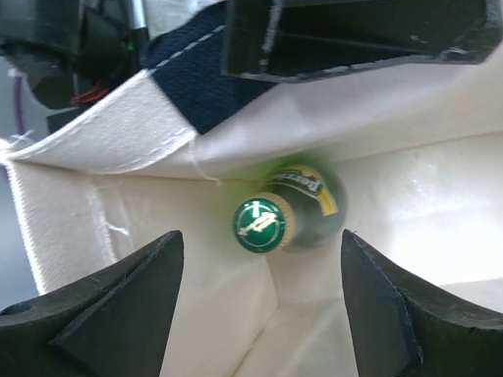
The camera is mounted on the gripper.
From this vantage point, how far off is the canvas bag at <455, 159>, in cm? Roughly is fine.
Depth: 33 cm.
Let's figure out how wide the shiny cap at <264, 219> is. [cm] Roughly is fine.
It's about 3 cm across.
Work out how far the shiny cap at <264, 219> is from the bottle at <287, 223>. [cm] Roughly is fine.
Around 1 cm, point to point.
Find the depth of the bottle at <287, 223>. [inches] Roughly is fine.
About 7 in from the camera.
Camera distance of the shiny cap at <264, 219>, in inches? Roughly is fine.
Depth: 7 in.
